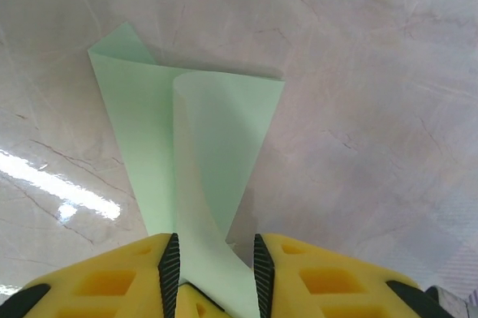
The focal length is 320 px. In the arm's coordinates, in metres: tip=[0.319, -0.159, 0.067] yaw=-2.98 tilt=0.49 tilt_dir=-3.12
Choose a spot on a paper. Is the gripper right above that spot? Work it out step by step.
Paper: pixel (190, 127)
Where the gripper would land: (156, 158)
Offset right in the image ~ 0.016 m
Offset up in the image ~ 0.010 m
Image right, in the arm's axes = (cos(yaw), sin(yaw)) = (cos(-2.98), sin(-2.98)) = (-0.987, -0.161)
Image up, in the arm's axes = (-sin(yaw), cos(yaw)) = (0.161, -0.987)
Move = offset right * image right + offset up * image up = 0.016 * (-0.987, -0.161) + 0.010 * (0.161, -0.987) = (-0.014, -0.012) m
Target = tip + move = (0.319, -0.159) + (-0.014, -0.012) = (0.305, -0.171) m
Length of the move = sqrt((-0.014)**2 + (-0.012)**2) = 0.018 m
Lined up (within 0.02 m)? 0.018 < 0.02, so yes
